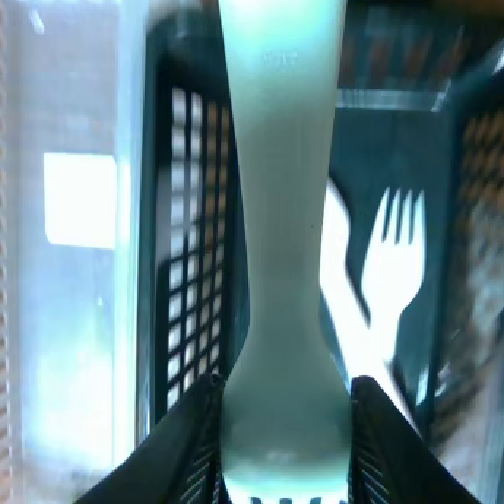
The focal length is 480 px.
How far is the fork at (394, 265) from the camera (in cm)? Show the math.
Real span ≈ 8.0 cm
Endpoints: (378, 349), (409, 190)
Span in the image = √((409 − 378)² + (349 − 190)²) = 162 px
Depth = focal length × real span ÷ span in the image = 480 × 8.0 ÷ 162 = 23.7 cm
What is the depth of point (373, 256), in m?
0.232
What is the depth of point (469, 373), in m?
0.233
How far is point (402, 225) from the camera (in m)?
0.228
